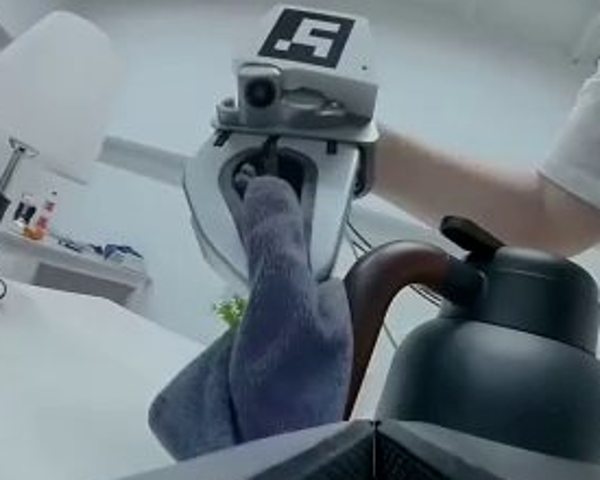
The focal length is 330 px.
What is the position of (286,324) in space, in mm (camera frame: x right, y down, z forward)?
(-5, 29, 112)

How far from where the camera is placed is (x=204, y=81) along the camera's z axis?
216.1 centimetres

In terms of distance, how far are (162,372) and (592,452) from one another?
1.547 feet

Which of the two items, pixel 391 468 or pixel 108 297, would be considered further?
pixel 108 297

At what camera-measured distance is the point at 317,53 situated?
19.6 cm

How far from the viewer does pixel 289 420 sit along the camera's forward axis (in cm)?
10.1

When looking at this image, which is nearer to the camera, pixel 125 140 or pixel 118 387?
pixel 118 387

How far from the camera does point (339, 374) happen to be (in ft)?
0.357

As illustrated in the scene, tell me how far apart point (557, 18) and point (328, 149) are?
2.549 metres

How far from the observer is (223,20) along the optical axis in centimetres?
230.3

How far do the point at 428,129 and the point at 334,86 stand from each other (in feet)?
5.808

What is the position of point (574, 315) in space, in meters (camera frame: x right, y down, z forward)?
(0.134, 0.037, 0.124)

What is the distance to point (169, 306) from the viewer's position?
74.51 inches

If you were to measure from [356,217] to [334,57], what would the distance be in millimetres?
1565

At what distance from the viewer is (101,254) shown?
193.9cm

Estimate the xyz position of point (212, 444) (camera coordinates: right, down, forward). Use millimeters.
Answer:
(-33, 70, 104)

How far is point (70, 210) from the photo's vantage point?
2249mm

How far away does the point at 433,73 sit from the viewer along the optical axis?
1825 mm

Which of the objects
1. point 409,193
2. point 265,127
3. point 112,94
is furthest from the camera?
point 112,94

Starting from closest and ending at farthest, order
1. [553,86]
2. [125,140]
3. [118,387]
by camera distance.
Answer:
[118,387], [553,86], [125,140]

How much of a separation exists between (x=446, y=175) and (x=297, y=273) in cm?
18.5

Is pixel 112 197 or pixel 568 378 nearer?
pixel 568 378

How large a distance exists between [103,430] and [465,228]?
0.299 m
